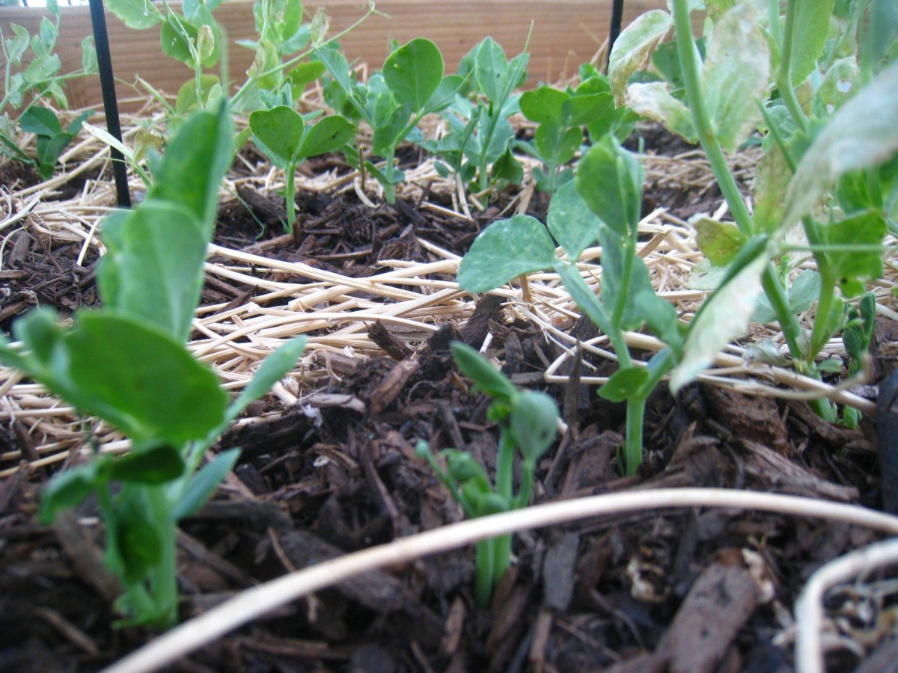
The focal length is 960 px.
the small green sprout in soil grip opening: 2.6 centimeters
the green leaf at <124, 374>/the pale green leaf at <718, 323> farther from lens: the pale green leaf
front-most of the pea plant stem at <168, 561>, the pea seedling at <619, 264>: the pea plant stem
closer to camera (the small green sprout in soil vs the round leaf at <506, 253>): the small green sprout in soil
